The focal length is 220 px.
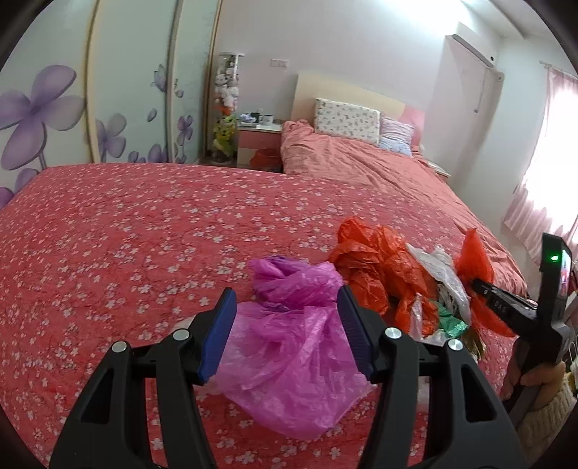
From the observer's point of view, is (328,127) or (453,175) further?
(453,175)

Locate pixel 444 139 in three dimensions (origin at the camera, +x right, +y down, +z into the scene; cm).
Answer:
(203.6, -124.4, 216.3)

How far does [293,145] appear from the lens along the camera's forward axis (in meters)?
1.54

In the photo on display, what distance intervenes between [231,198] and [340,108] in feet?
6.49

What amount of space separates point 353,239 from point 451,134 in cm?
307.2

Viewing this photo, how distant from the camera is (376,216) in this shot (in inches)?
14.90

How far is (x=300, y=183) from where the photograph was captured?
0.42 meters

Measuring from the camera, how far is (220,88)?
1.70 m

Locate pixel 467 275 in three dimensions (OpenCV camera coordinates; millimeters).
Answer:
(243, 54, 225)

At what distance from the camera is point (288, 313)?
0.16 metres

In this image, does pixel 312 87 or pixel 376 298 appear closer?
pixel 376 298

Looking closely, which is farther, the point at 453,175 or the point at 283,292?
the point at 453,175

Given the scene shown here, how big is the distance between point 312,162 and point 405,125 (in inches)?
61.28

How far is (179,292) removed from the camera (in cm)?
19.6

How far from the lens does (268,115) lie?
2005 millimetres

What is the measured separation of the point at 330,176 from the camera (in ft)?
3.78

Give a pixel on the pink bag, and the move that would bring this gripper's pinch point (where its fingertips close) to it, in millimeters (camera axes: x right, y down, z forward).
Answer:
(289, 361), offset (1, 40, -12)

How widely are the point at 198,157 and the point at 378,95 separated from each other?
201.1 cm
